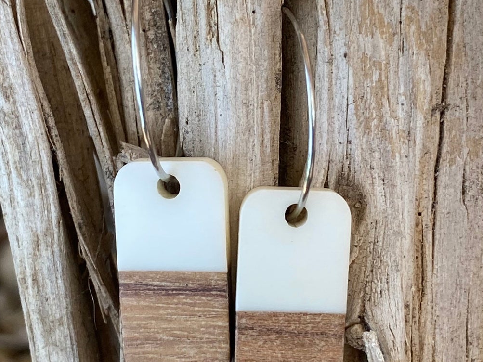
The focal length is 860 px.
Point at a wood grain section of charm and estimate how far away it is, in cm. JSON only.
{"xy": [288, 360], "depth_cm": 9.0}
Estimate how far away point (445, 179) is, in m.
0.094
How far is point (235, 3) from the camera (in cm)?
9.2
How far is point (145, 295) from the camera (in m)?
0.090
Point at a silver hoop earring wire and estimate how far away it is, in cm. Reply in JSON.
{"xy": [136, 46], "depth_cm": 8.7}
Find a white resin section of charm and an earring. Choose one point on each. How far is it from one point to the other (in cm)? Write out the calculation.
White resin section of charm: at (293, 253), depth: about 8.9 cm
Earring: at (169, 242), depth: about 9.0 cm
Offset across the image: about 1.3 cm
Depth offset = 9.0 - 8.9 = 0.1 cm
Straight-line distance = sqrt(offset across the image^2 + depth offset^2) = sqrt(1.3^2 + 0.1^2) = 1.3 cm
